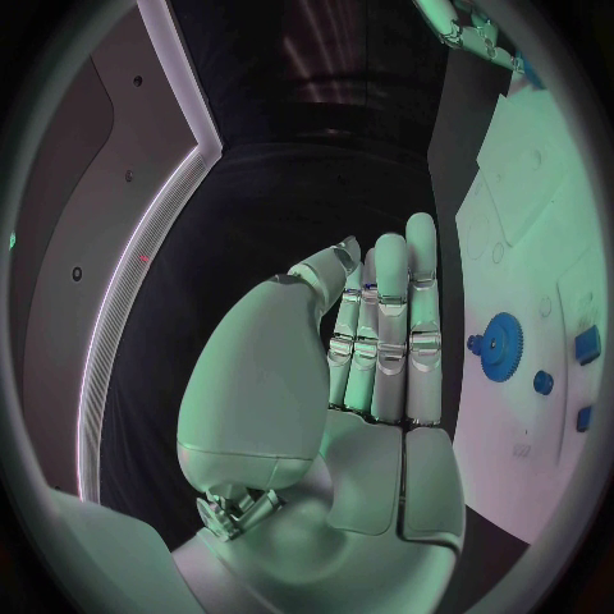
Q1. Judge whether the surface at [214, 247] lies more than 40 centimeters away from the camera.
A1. yes

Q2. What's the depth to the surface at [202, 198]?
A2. 101.5 centimeters

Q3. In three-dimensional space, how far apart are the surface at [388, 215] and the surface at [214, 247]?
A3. 84.4 centimeters

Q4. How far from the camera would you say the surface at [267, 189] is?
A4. 83.6 centimeters

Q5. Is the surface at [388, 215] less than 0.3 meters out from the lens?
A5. no

